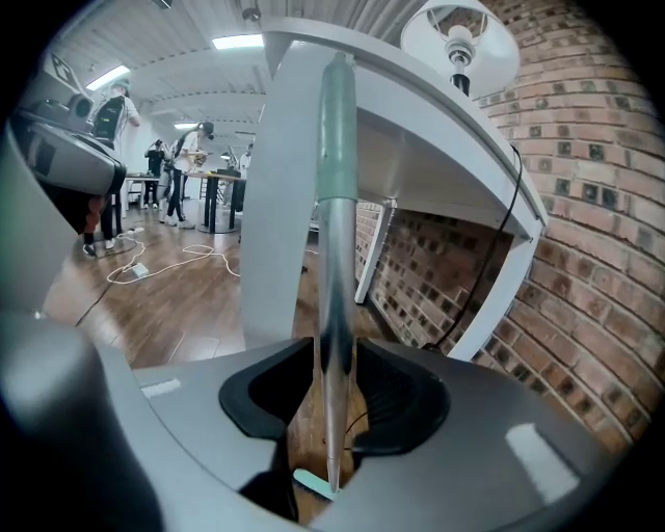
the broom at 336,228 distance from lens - 9 cm
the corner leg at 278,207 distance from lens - 10 cm
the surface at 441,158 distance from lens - 13 cm
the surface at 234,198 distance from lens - 201 cm
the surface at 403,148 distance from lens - 14 cm
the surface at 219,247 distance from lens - 140 cm
